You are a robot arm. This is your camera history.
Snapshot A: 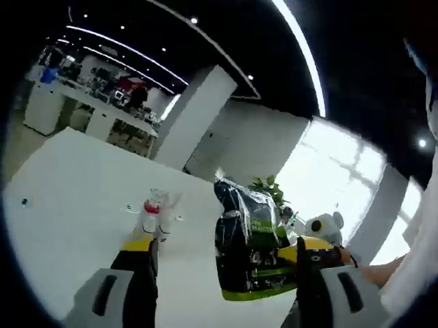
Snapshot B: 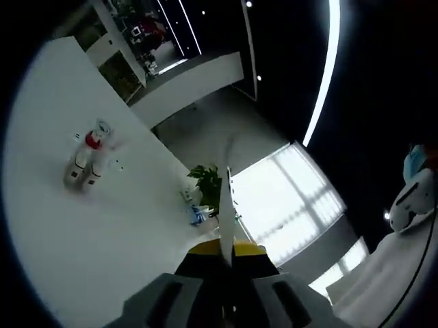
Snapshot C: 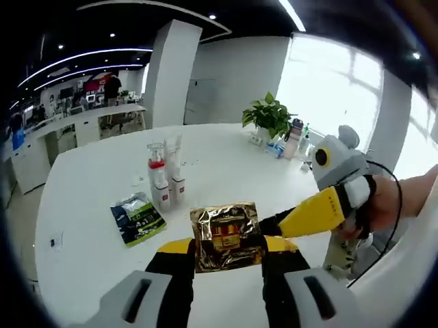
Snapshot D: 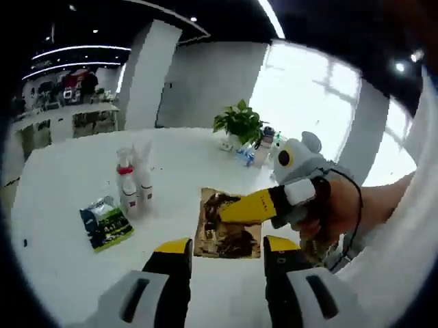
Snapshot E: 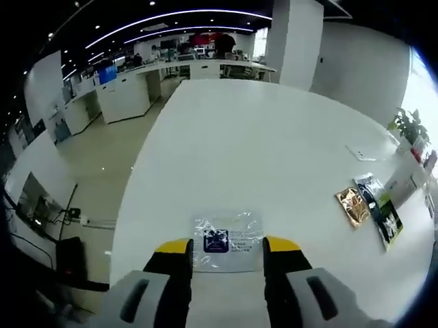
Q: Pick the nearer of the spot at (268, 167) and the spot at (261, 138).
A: the spot at (268, 167)
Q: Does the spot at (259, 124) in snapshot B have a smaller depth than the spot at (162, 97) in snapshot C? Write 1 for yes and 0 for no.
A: 0
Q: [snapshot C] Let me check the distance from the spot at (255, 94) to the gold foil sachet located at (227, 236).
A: 265 cm
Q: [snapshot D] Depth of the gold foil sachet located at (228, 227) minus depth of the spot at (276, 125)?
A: -201 cm
